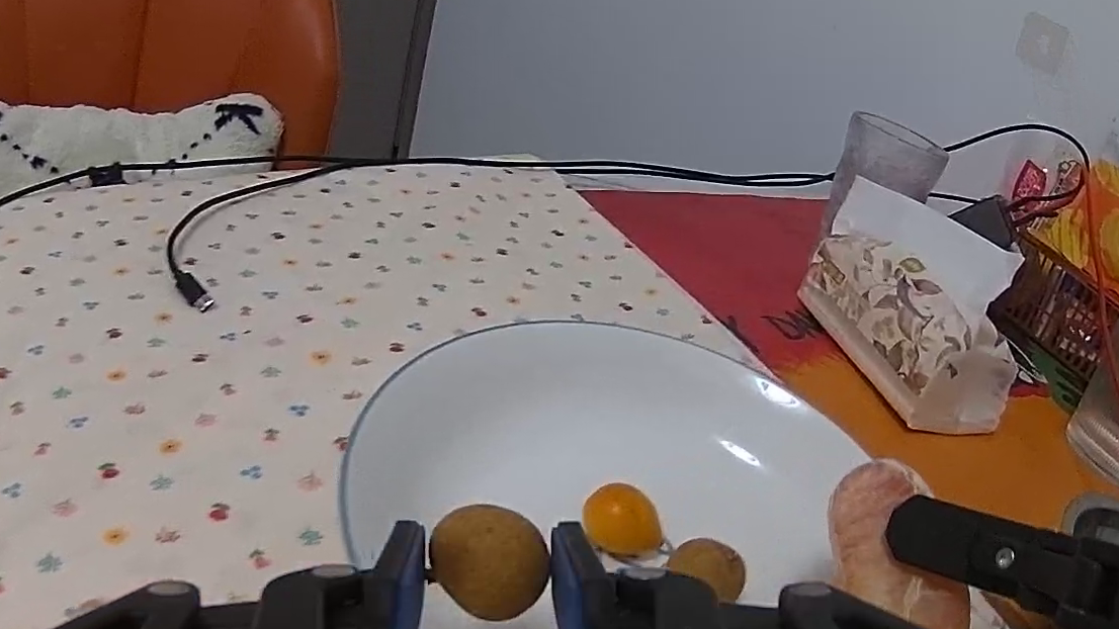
Which direction should the small brown fruit located at (487, 554) be pushed, toward the camera or away from the camera, so it ends up the same distance from the lens as the tiny orange fruit located at (621, 518)?
away from the camera

With only the camera's flash as light, would the tiny orange fruit located at (621, 518) receive less flash light than the small brown fruit located at (487, 554)?
yes

